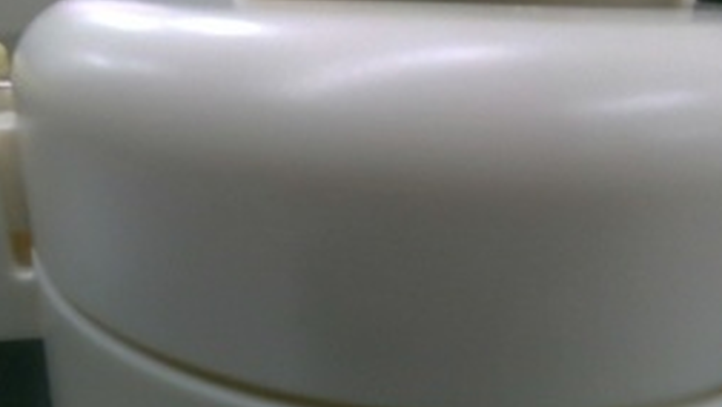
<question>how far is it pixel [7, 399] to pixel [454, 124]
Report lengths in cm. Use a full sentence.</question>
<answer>In the real scene, pixel [7, 399] and pixel [454, 124] are separated by 6 centimetres, point to point.</answer>
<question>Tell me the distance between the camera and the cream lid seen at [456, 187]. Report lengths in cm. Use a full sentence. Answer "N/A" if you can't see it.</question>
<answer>The cream lid seen at [456, 187] appears at a camera distance of 4 centimetres.</answer>
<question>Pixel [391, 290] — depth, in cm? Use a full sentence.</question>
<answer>The camera sees pixel [391, 290] at a depth of 4 centimetres.</answer>
